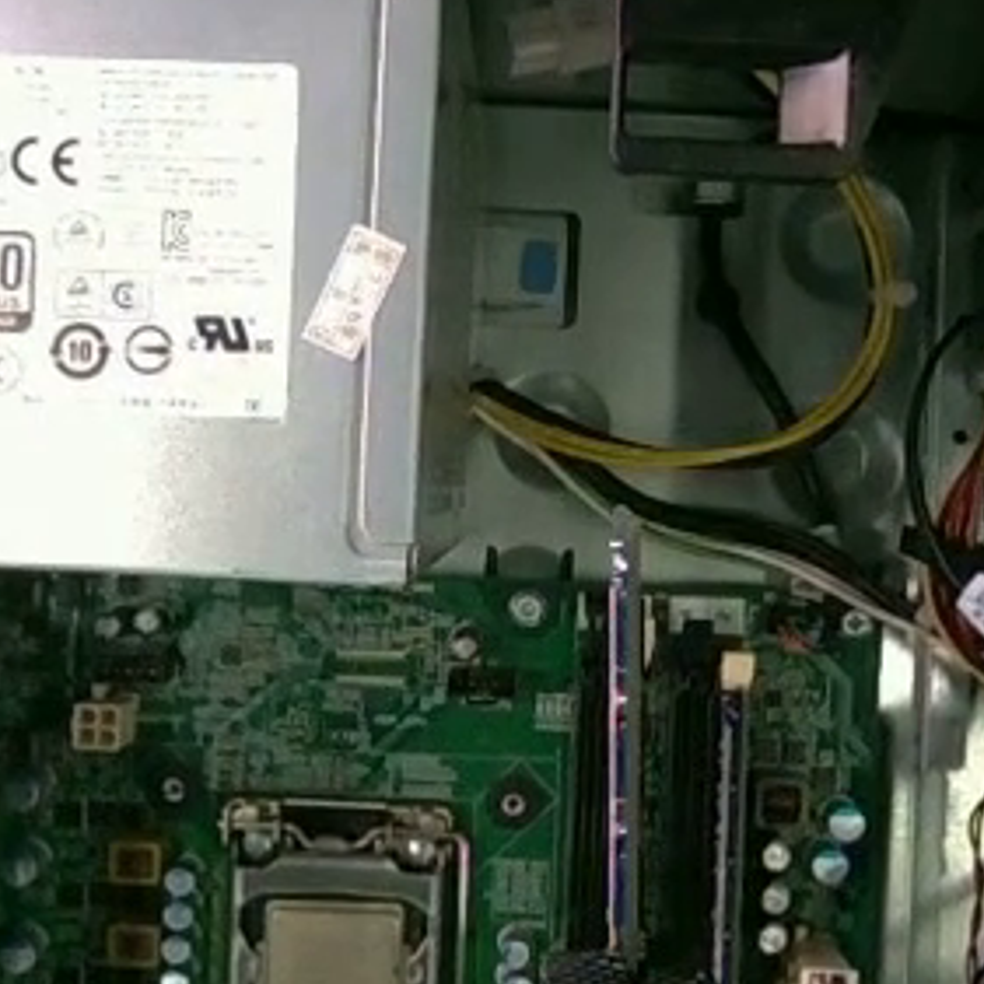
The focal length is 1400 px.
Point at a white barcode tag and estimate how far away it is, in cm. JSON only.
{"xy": [362, 274], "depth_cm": 16.6}
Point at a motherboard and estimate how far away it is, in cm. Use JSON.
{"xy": [197, 856], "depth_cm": 30.4}
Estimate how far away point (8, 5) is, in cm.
16.5
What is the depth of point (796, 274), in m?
0.318
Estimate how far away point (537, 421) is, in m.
0.290
